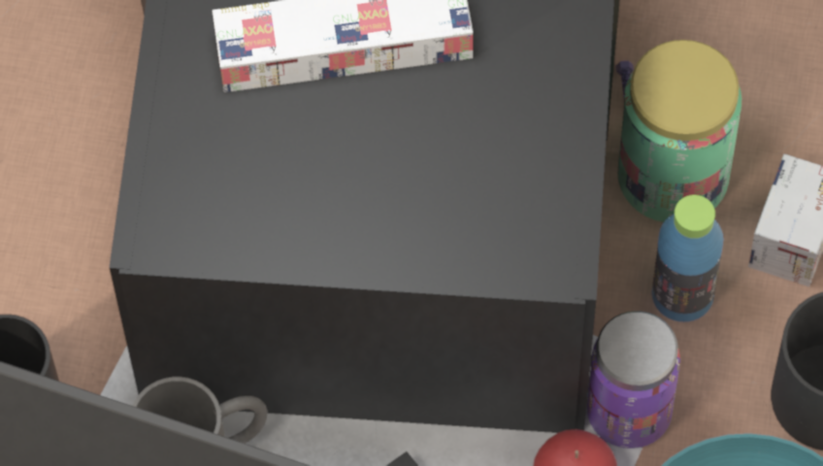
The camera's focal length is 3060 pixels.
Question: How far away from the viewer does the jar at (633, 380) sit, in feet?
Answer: 7.4 feet

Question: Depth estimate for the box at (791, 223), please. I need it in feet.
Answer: 7.8 feet

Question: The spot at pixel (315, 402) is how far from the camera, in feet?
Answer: 7.7 feet

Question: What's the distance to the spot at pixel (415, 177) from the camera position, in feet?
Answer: 7.2 feet

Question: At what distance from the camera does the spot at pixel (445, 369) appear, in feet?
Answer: 7.5 feet

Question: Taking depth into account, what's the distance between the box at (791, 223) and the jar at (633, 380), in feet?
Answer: 0.7 feet

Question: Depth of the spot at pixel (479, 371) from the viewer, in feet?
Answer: 7.5 feet

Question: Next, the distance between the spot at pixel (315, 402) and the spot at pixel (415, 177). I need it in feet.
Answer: 0.8 feet

